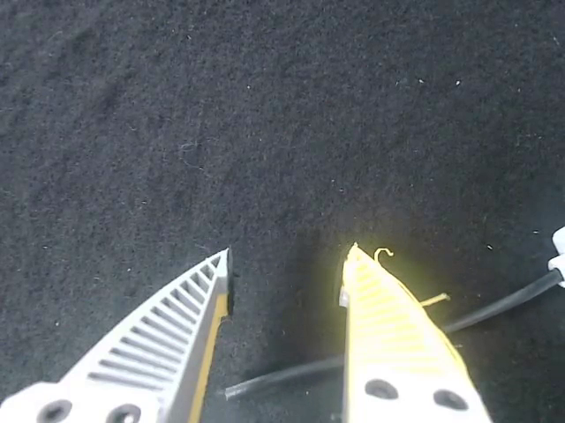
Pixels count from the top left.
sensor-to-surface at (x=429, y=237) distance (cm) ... 16
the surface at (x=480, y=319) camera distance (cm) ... 15
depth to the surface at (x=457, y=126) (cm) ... 17
